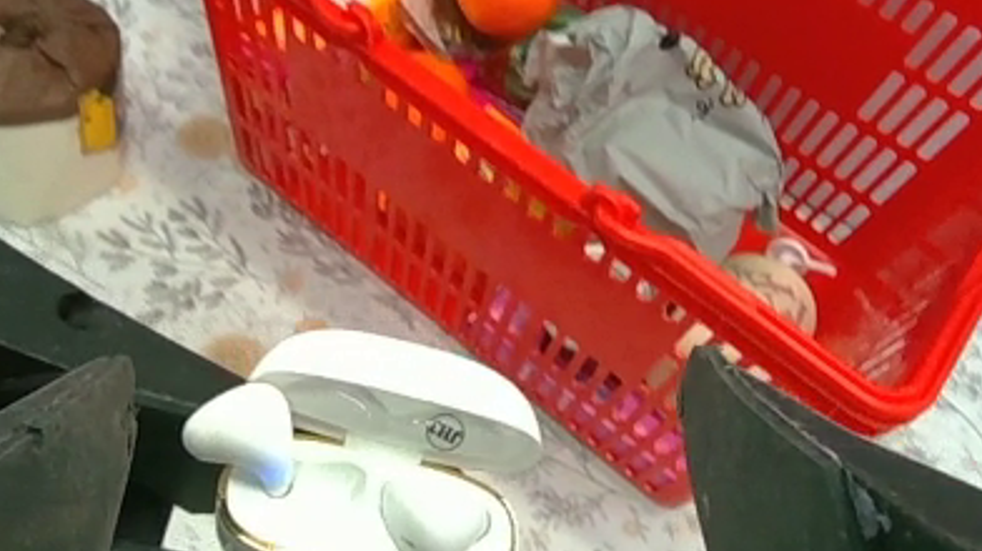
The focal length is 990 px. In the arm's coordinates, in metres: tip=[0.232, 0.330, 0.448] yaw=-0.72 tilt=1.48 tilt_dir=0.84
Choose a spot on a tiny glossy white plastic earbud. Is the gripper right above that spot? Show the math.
Tiny glossy white plastic earbud: at (434, 514)
Where the gripper would land: (386, 461)
Error right in the image ~ 0.007 m
Error up in the image ~ -0.011 m
Image right, in the arm's axes = (cos(yaw), sin(yaw)) = (cos(-0.72), sin(-0.72)) = (0.752, -0.659)
Image up, in the arm's axes = (-sin(yaw), cos(yaw)) = (0.659, 0.752)
Move = error right * image right + error up * image up = 0.007 * (0.752, -0.659) + (-0.011) * (0.659, 0.752) = (-0.002, -0.013) m
Goal = tip + move = (0.232, 0.330) + (-0.002, -0.013) = (0.230, 0.317) m
Distance to move = sqrt((-0.002)**2 + (-0.013)**2) = 0.013 m
Lined up (within 0.02 m)? 0.013 < 0.02, so yes
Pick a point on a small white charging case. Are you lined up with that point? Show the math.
Small white charging case: at (384, 409)
Where the gripper would land: (386, 461)
Error right in the image ~ -0.002 m
Error up in the image ~ 0.005 m
Image right, in the arm's axes = (cos(yaw), sin(yaw)) = (cos(-0.72), sin(-0.72)) = (0.752, -0.659)
Image up, in the arm's axes = (-sin(yaw), cos(yaw)) = (0.659, 0.752)
Move = error right * image right + error up * image up = -0.002 * (0.752, -0.659) + 0.005 * (0.659, 0.752) = (0.002, 0.005) m
Goal = tip + move = (0.232, 0.330) + (0.002, 0.005) = (0.234, 0.335) m
Distance to move = sqrt(0.002**2 + 0.005**2) = 0.005 m
Lined up (within 0.02 m)? 0.005 < 0.02, so yes
